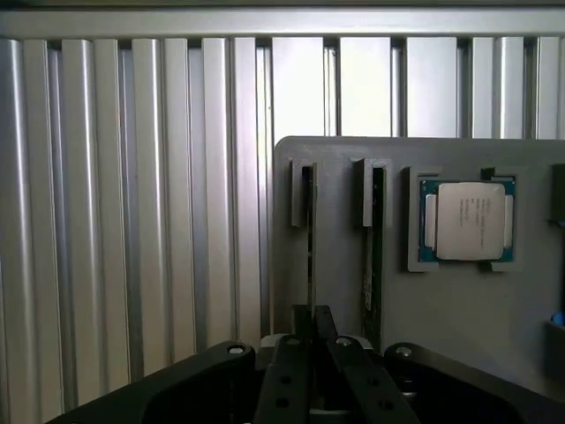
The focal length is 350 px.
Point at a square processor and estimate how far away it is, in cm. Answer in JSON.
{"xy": [465, 215], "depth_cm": 18.6}
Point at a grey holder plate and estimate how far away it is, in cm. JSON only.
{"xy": [481, 317], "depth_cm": 20.3}
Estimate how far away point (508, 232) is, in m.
0.189
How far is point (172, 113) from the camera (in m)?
0.203
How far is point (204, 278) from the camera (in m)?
0.208
